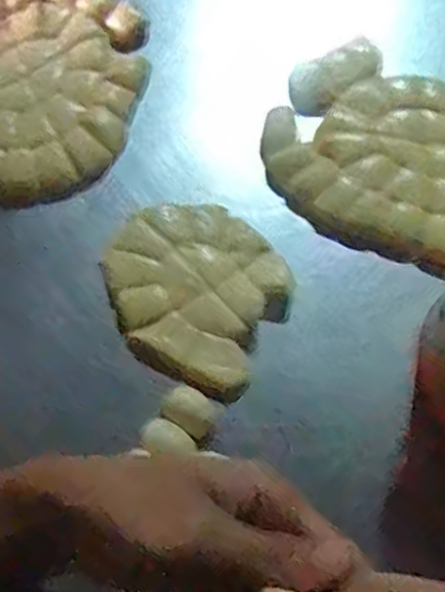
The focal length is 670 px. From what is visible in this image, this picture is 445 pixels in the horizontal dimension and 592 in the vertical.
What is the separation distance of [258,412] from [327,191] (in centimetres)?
21.7

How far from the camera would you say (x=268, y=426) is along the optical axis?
561 mm

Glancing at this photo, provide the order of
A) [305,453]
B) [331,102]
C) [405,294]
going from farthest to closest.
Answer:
[331,102], [405,294], [305,453]

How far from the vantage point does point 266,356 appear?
0.581m

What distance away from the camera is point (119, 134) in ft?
2.161

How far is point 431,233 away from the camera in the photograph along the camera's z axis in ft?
2.046

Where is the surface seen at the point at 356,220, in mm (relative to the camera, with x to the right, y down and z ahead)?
(120, -66, 633)

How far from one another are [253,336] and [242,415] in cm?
7.0

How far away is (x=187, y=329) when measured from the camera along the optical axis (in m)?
0.570

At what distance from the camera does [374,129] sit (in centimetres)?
65.9

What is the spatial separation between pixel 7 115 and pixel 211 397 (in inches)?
12.86

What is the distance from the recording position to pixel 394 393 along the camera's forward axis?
58.7 cm

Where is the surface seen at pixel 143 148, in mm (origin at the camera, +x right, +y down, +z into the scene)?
(-77, -138, 658)

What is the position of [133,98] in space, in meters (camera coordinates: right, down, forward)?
(-0.088, -0.190, 0.675)

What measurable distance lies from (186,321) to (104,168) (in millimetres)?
180

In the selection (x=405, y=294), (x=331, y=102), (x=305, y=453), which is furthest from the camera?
(x=331, y=102)

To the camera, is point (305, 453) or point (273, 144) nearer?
point (305, 453)

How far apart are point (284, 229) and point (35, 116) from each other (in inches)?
10.10

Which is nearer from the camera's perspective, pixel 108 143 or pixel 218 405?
pixel 218 405

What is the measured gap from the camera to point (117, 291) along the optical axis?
23.12 inches

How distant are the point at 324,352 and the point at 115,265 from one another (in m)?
0.200

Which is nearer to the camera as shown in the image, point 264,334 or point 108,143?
point 264,334

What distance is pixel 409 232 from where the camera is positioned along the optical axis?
2.054ft
